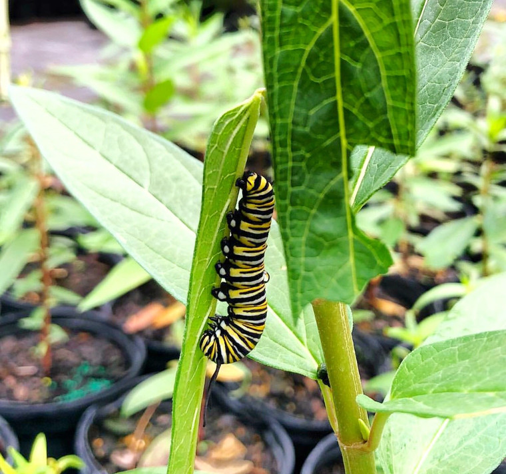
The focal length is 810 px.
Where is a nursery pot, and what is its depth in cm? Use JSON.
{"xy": [218, 399], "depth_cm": 65.8}
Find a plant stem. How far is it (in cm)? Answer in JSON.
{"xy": [42, 259], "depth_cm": 65.0}
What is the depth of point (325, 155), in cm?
29.5
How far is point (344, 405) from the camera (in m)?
0.339
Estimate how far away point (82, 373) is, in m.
0.676
